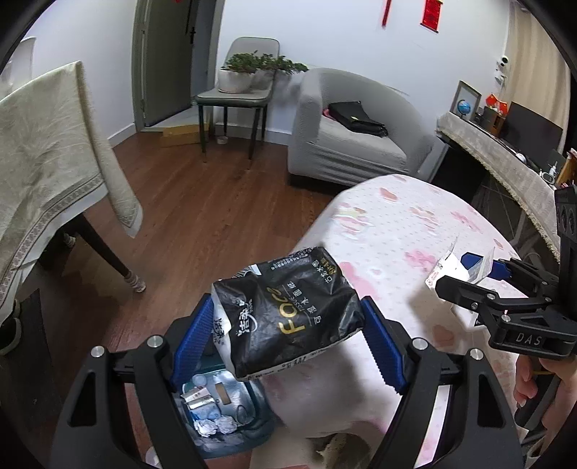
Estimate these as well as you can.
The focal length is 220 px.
[INFO] grey armchair in view: Yep.
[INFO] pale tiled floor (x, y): Can't see any pale tiled floor.
[INFO] distance camera to the black tissue packet: 9.7 cm.
[INFO] open trash bin pixel: column 224, row 408
